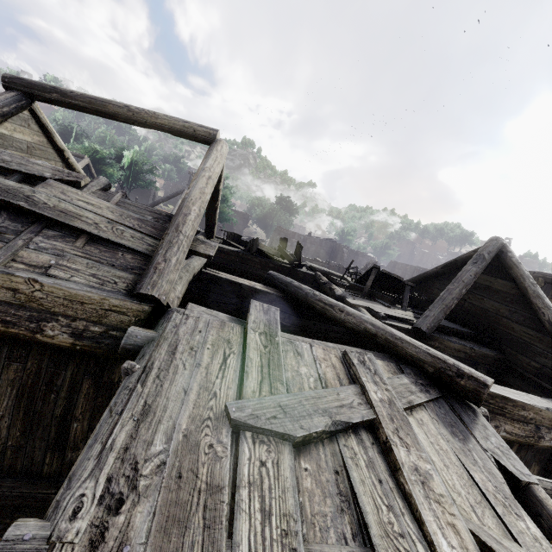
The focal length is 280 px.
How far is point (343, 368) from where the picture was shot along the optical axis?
384 centimetres

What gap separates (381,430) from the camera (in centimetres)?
291

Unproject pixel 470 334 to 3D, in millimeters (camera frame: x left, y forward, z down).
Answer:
(-5676, 8055, 1699)

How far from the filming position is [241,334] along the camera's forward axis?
3.70 meters

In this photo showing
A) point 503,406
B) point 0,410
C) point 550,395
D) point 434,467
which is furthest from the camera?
point 550,395

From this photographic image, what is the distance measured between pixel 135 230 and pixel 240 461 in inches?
155

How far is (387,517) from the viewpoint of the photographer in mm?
2176

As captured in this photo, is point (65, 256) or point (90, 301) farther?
point (65, 256)

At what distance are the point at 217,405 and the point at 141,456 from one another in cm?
72

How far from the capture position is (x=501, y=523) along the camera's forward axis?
8.30 feet

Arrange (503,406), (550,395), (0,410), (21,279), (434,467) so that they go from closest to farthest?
(434,467) < (21,279) < (0,410) < (503,406) < (550,395)

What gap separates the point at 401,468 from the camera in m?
2.54

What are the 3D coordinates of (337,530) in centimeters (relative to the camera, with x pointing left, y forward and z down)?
(-45, 203, 188)

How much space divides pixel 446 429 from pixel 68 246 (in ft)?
18.6

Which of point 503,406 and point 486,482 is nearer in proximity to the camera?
point 486,482

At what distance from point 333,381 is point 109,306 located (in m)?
3.02

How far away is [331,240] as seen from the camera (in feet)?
156

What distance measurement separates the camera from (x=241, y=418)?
2461 mm

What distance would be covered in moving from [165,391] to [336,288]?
7278mm

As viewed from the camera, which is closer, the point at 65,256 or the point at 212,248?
the point at 65,256

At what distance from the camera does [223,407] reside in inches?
102

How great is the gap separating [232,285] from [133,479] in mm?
4467

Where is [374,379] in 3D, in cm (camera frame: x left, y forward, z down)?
(-131, 366, 137)
